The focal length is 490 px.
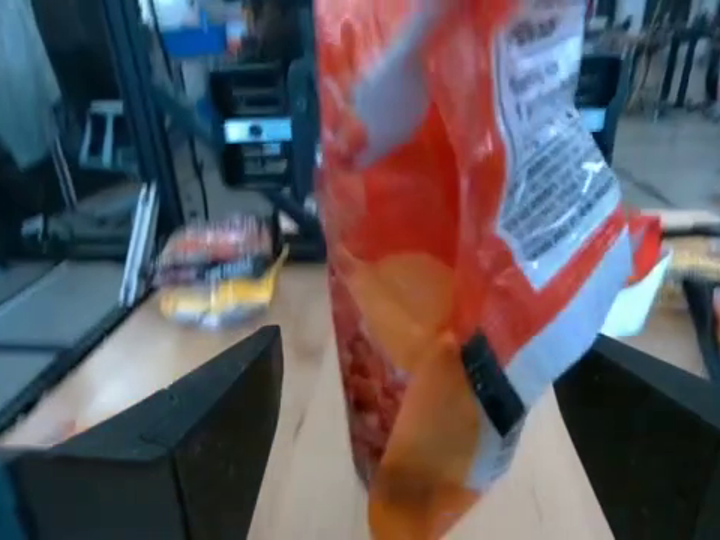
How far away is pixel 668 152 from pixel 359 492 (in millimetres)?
4548

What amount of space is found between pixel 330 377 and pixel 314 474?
4.10 inches

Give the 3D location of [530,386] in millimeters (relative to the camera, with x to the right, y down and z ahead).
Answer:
(24, 17, 69)

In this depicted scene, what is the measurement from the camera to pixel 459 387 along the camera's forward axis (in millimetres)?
69

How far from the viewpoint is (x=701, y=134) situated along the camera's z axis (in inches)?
164.77

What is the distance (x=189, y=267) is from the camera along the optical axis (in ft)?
1.603

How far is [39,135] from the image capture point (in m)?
2.670

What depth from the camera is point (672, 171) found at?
3501 millimetres

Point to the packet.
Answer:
(462, 255)

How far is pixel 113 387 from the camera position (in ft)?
1.396

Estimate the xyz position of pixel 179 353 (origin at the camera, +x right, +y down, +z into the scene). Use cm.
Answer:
(-17.4, 8.0, 46.7)

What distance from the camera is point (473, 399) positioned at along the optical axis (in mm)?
70

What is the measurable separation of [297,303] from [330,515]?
27.3cm

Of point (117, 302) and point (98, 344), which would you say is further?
point (117, 302)

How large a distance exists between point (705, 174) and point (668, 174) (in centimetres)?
25.0

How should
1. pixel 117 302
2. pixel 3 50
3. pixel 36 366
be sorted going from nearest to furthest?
pixel 36 366
pixel 117 302
pixel 3 50

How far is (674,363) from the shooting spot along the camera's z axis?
0.407 meters

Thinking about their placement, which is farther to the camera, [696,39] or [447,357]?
[696,39]
